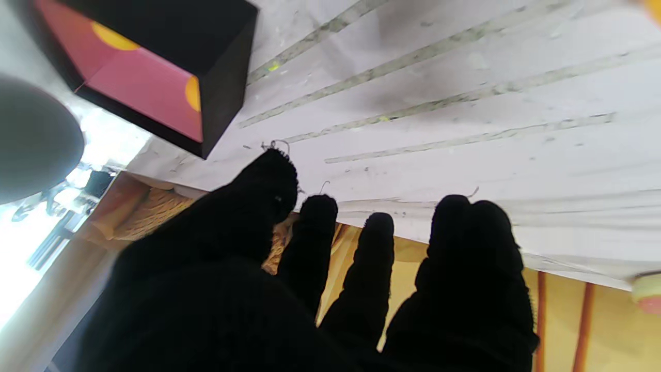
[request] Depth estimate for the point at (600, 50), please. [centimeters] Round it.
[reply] 15cm.
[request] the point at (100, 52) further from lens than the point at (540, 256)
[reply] No.
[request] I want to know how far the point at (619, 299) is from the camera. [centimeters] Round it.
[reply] 39cm.
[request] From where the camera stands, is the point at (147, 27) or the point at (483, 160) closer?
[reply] The point at (147, 27).
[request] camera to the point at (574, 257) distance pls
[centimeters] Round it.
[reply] 35cm.
